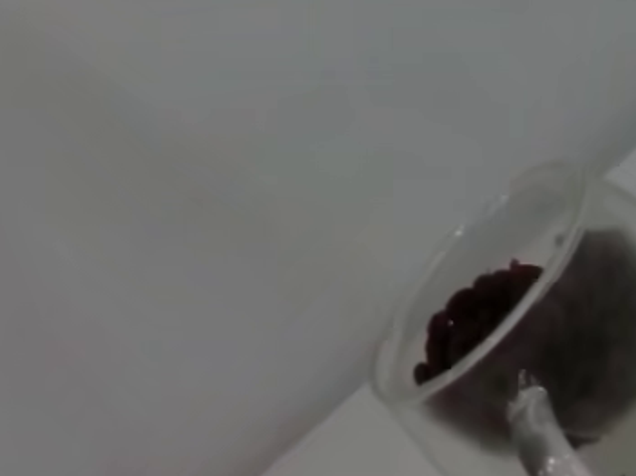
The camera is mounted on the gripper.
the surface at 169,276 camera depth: 583 mm
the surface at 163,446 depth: 641 mm
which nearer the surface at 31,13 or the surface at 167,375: the surface at 31,13
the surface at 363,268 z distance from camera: 568 mm
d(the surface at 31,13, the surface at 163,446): 264 mm
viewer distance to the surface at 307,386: 609 mm
